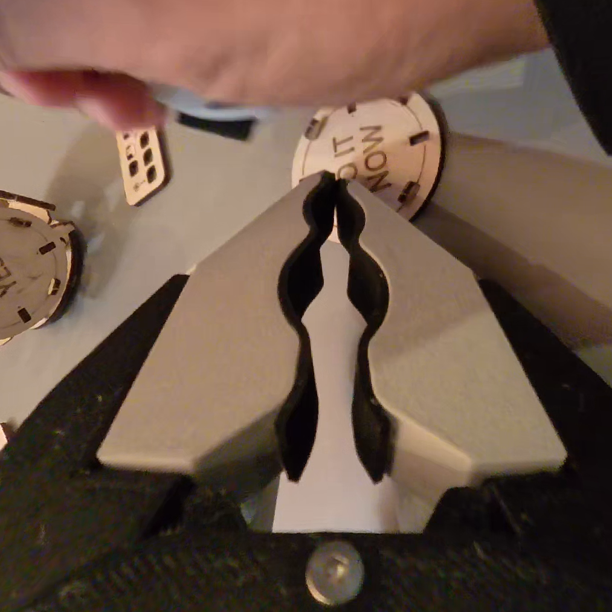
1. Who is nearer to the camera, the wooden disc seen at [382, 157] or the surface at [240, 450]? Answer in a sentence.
The surface at [240, 450] is in front.
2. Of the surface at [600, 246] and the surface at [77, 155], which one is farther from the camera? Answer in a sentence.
The surface at [77, 155], it's more distant.
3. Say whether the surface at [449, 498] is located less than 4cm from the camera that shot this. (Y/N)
N
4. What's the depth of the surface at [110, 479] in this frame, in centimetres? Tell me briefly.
Somewhere near 6.9cm.
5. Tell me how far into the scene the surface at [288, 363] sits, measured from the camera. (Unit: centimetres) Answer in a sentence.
It's about 8.1cm away.
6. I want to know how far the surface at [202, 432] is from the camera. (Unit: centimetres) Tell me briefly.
Somewhere near 7.3cm.
